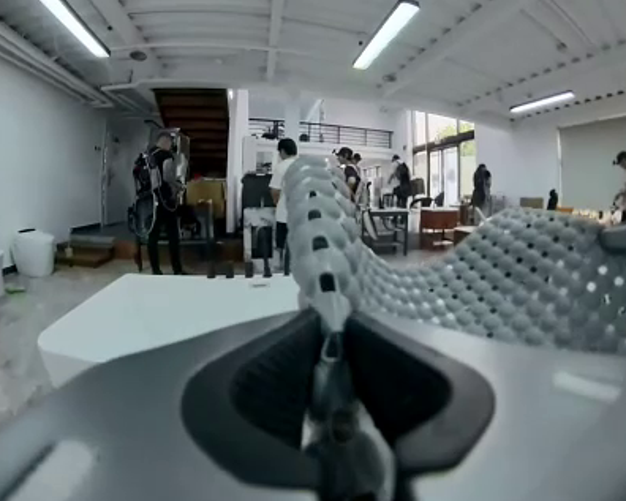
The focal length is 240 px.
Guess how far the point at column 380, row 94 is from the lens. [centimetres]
I'd say 321.0 centimetres.
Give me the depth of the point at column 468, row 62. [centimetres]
Maybe 212.5 centimetres.
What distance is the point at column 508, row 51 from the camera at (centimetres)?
That's 168.6 centimetres.
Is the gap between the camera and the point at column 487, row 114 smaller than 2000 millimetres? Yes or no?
no
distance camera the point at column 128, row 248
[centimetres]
The point at column 128, row 248 sits about 307.9 centimetres away.
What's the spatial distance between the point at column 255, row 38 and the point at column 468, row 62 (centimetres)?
Roughly 280.3 centimetres in a straight line.
